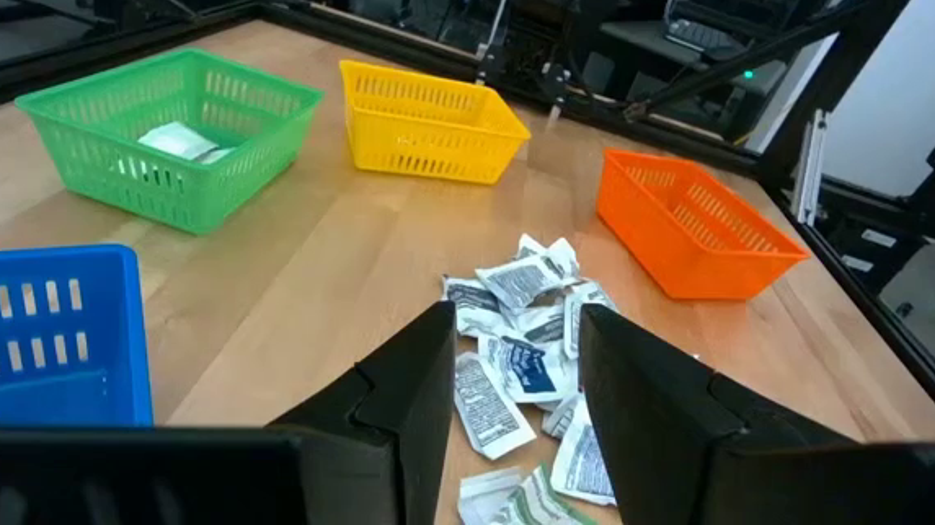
Operator: Going by the picture, should the green bin at x=188, y=87 be shifted right or left to make it less off-centre?
Robot: right
Operator: Which side of the image is free of the green bin at x=188, y=87, left or right?
Robot: right
Operator: With 12 o'clock as straight ahead, which is closer to the direction of the blue bin at x=39, y=307 for a viewer at the camera looking where it looks: 9 o'clock or 3 o'clock?
Robot: 9 o'clock
